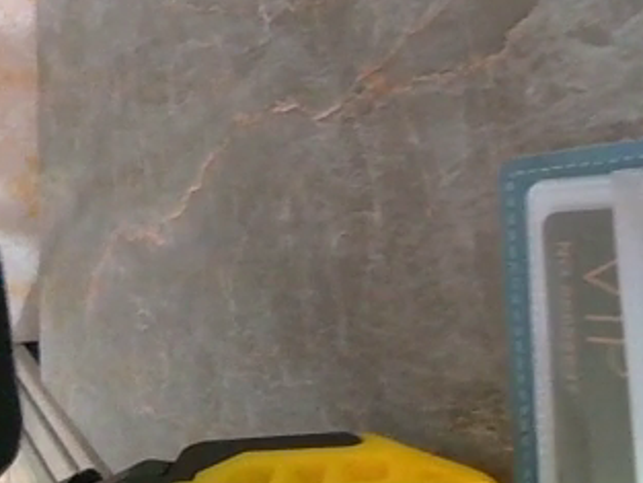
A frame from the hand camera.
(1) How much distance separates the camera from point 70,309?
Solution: 17.2 inches.
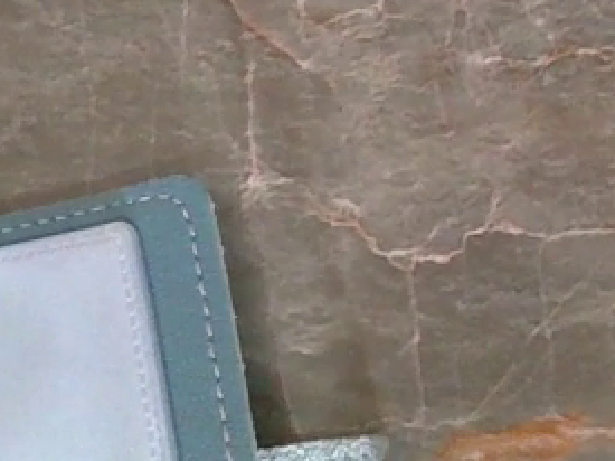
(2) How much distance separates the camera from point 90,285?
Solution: 5.3 inches.
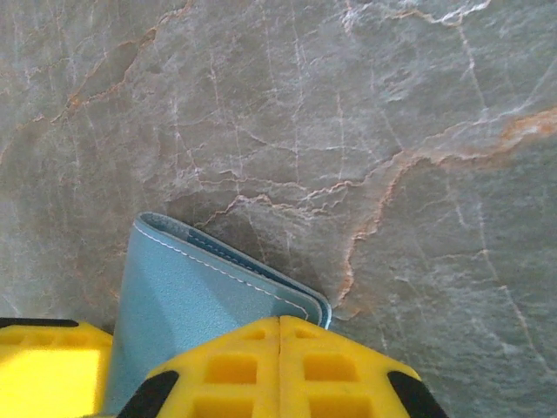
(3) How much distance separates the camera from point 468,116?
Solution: 3.0 inches.
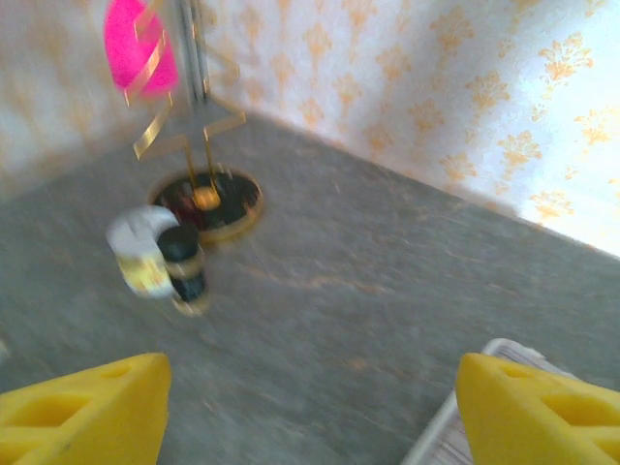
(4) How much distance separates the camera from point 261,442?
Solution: 12.9 inches.
